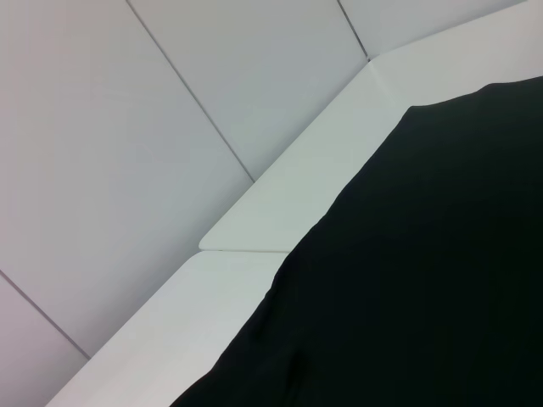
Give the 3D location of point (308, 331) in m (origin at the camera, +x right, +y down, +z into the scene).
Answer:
(0.029, 0.116, 0.474)

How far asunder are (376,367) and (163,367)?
0.950ft

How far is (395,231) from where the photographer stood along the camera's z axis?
52.7 cm

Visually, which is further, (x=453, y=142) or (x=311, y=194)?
(x=311, y=194)

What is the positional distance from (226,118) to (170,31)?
166 mm

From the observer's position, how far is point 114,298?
2.662 ft

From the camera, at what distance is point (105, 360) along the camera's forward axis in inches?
27.19

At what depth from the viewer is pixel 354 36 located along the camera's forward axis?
1.061 metres

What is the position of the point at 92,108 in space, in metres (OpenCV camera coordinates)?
(-0.276, -0.145, 0.780)

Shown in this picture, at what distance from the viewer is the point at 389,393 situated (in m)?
0.366

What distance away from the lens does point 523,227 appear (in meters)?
0.427

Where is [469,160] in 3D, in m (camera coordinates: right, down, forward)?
(0.207, -0.048, 0.556)

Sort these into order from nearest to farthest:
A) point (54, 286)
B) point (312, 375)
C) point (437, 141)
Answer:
1. point (312, 375)
2. point (437, 141)
3. point (54, 286)

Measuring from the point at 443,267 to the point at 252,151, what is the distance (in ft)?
1.803

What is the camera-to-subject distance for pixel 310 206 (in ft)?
2.295

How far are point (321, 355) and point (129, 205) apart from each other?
48.5 cm

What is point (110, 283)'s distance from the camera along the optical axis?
807 millimetres

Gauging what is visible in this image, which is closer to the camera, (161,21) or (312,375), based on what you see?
(312,375)

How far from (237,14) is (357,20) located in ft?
0.871

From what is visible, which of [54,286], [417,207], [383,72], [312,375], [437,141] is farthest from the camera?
[383,72]

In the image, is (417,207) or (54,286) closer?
(417,207)

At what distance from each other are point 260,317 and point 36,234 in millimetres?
395

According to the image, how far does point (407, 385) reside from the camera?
0.363 m
